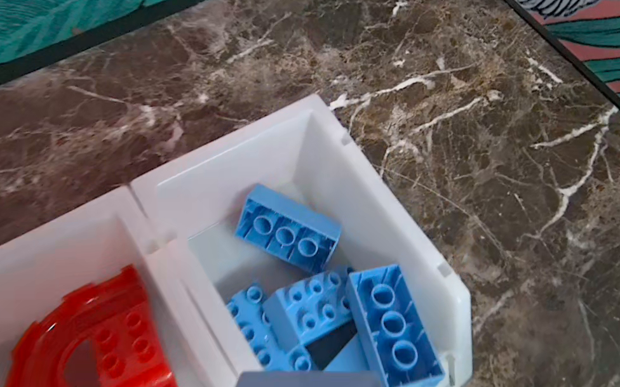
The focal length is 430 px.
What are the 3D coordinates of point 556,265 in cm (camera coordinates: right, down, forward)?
(19.2, 5.3, 33.3)

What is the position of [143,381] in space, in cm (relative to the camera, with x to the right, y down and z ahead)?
(-8.3, 8.8, 20.8)

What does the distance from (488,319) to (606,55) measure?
0.36m

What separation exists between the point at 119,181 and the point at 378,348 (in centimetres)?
20.5

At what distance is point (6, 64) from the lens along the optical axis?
0.35 metres

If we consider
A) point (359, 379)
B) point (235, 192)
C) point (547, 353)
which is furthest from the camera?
point (547, 353)

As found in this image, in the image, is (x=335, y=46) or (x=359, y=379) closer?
(x=359, y=379)

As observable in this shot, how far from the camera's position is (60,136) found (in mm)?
309

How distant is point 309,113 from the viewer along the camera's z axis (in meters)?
0.26

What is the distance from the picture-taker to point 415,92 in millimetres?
388

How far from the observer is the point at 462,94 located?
1.302 feet

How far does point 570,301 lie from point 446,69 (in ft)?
0.70

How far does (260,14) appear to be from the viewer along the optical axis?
0.40 meters

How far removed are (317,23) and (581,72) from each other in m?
0.28

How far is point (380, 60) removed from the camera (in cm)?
39.8

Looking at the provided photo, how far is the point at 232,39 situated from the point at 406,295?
25.7cm

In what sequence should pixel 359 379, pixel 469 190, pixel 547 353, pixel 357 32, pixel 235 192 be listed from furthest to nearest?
1. pixel 357 32
2. pixel 469 190
3. pixel 547 353
4. pixel 235 192
5. pixel 359 379

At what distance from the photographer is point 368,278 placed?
0.25 meters

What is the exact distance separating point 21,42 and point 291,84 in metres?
0.22

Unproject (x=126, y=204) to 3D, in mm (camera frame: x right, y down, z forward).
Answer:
(-90, 6, 210)

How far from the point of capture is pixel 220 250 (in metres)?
0.28

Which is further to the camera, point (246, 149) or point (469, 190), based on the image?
point (469, 190)

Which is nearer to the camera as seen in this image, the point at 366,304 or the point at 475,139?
the point at 366,304
